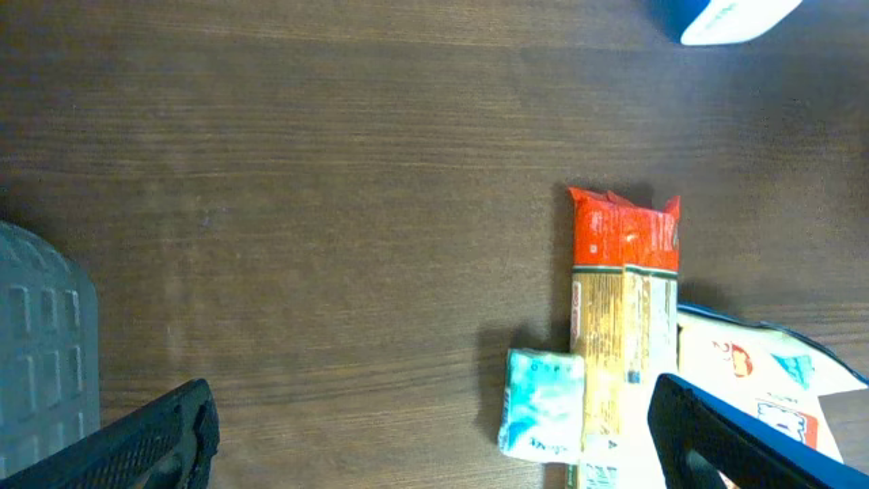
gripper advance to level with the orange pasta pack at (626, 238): 23.1 cm
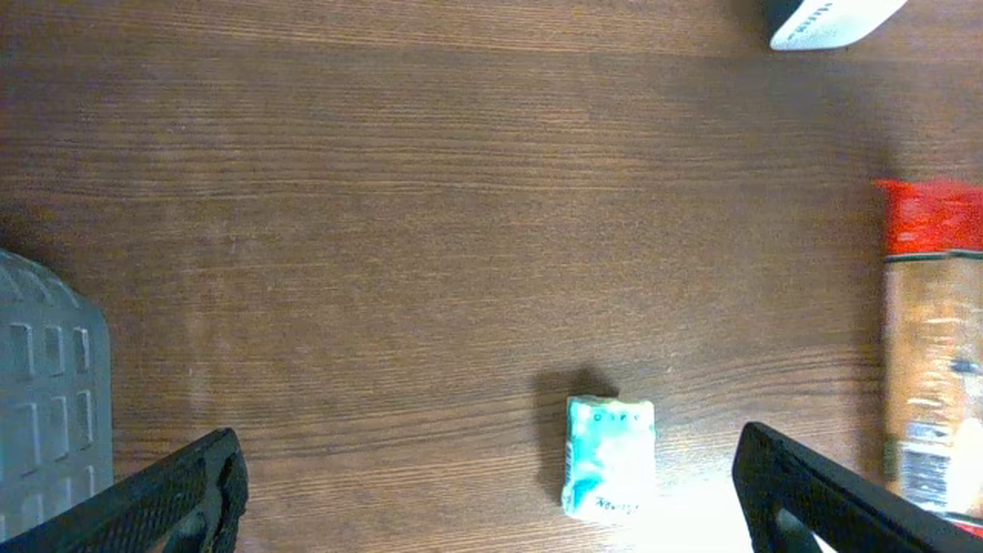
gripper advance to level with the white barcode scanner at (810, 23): 34.6 cm
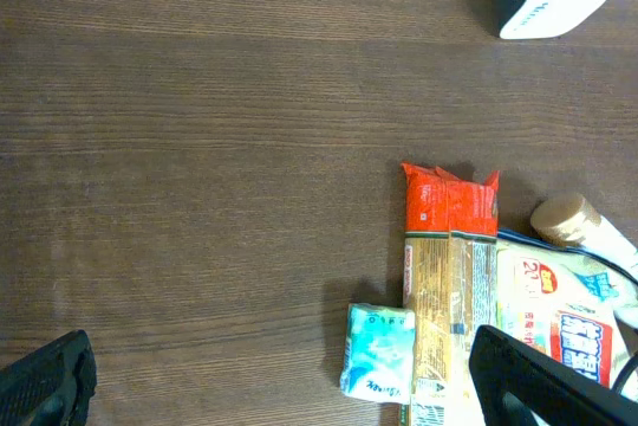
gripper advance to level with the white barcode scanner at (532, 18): 34.5 cm
